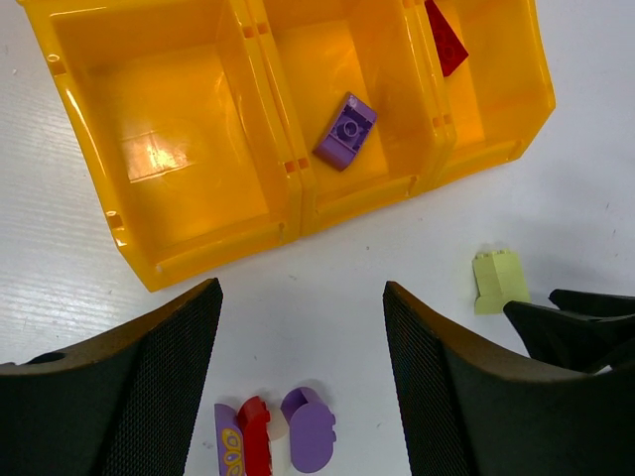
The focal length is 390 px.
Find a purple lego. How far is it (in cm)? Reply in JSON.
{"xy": [353, 123], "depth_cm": 33.0}
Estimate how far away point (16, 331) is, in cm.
28.0
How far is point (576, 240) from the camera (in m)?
0.46
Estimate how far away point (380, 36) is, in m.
0.31
